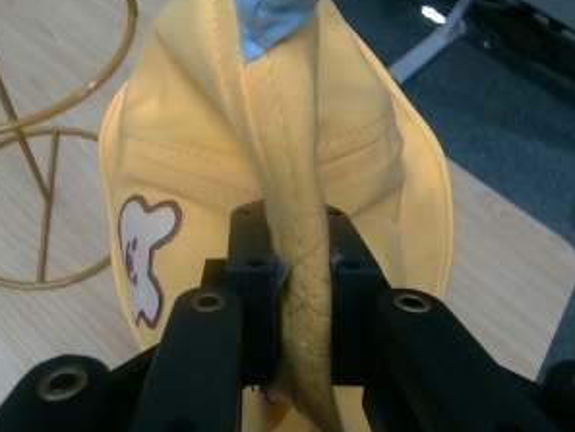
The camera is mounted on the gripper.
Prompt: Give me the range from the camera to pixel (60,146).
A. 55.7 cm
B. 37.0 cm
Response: B.

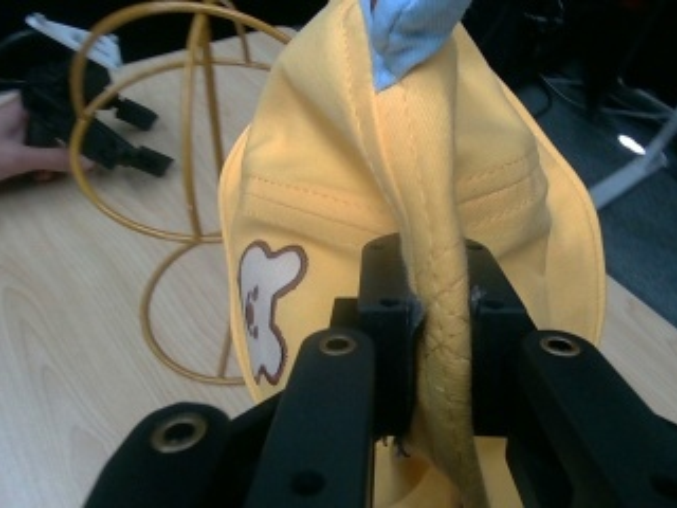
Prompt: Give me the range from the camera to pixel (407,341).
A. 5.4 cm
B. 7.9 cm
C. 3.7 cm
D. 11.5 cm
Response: B.

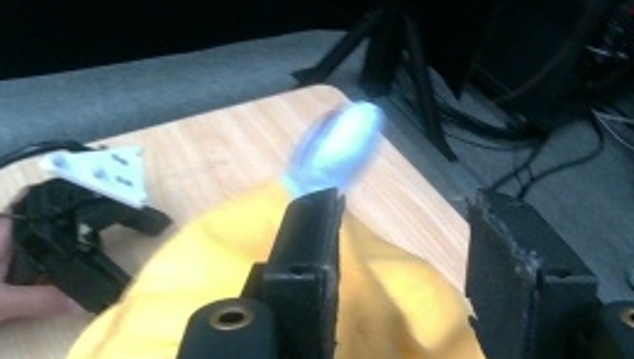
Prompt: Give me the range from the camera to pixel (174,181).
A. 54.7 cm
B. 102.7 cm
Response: A.

